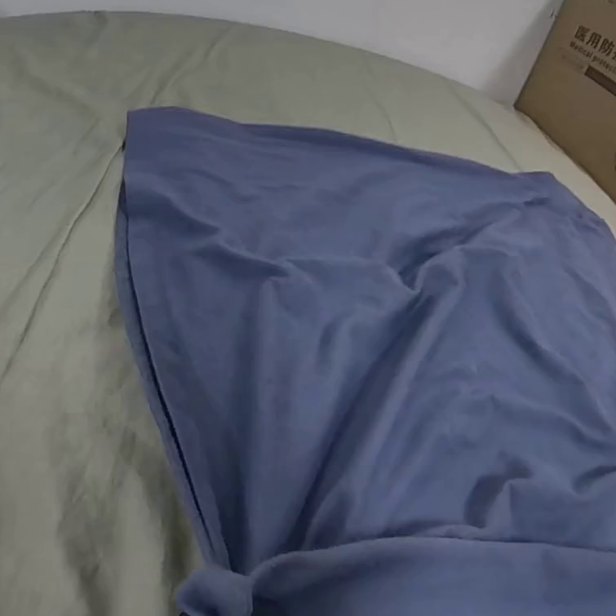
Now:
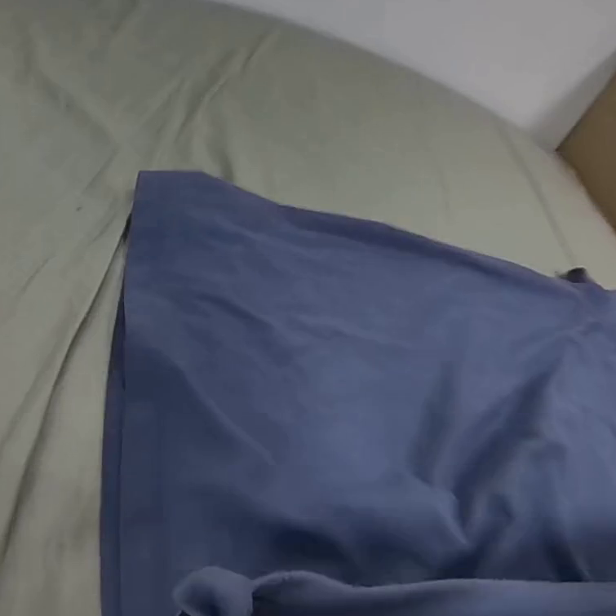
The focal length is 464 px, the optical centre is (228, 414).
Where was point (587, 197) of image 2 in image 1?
[547, 139]
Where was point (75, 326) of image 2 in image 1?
[76, 214]
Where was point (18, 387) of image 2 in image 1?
[33, 253]
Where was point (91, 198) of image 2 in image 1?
[84, 146]
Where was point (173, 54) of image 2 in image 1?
[141, 55]
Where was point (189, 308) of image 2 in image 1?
[167, 199]
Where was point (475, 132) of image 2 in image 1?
[425, 91]
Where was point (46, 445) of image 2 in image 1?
[56, 284]
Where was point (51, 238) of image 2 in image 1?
[54, 171]
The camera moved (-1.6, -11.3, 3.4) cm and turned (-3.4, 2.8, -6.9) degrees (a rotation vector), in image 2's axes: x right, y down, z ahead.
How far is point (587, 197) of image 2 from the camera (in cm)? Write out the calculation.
Match in image 1: (547, 139)
Lens distortion: too large to triangulate
Estimated depth ≈ 74.3 cm
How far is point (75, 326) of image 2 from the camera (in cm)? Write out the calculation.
Match in image 1: (76, 214)
Lens distortion: too large to triangulate
Estimated depth ≈ 23.0 cm
